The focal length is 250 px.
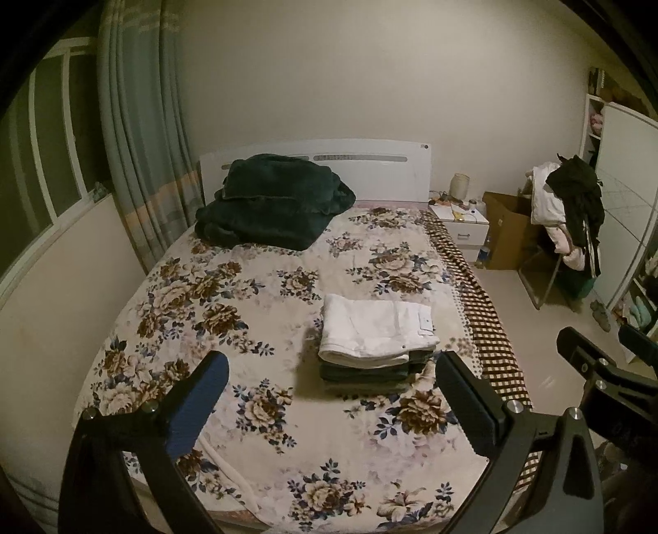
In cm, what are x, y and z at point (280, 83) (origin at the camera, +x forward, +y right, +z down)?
(139.4, -35.4, -139.5)

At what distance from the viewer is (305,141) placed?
1644mm

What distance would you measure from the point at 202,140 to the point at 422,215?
1.810 metres

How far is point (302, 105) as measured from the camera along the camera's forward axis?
1.510 metres

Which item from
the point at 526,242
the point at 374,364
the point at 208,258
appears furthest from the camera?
the point at 526,242

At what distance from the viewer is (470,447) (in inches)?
20.15

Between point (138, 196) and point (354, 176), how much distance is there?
1.501m

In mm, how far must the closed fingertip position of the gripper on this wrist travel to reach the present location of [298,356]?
717

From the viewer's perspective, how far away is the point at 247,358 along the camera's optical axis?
79.3 cm

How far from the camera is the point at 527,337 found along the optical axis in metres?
1.343

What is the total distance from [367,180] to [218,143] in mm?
1222

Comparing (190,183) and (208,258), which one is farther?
(190,183)

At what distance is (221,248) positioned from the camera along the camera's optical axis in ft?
4.339

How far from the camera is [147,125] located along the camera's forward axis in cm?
110.6

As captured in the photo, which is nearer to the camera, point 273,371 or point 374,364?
point 374,364

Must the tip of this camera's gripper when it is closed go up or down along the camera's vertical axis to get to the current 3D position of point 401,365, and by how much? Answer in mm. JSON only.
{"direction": "down", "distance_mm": 198}

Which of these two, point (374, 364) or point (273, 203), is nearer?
point (374, 364)

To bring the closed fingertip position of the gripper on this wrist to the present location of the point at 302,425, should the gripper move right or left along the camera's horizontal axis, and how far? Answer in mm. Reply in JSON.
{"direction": "left", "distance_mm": 77}

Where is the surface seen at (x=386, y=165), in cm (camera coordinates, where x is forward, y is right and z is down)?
(170.0, 41.6, -82.8)

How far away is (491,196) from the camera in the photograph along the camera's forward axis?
1802mm

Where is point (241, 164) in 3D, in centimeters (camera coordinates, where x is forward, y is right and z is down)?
(145.6, -57.8, -73.7)

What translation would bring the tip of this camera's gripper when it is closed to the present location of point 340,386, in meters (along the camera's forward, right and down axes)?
(0.539, 0.030, 0.276)

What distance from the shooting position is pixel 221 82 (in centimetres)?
135.0

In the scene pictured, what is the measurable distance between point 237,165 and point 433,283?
1371 mm

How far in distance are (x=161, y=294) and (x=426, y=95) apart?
210.6 cm

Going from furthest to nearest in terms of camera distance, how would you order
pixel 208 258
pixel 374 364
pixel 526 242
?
pixel 526 242 → pixel 208 258 → pixel 374 364

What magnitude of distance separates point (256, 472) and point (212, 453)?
13.7cm
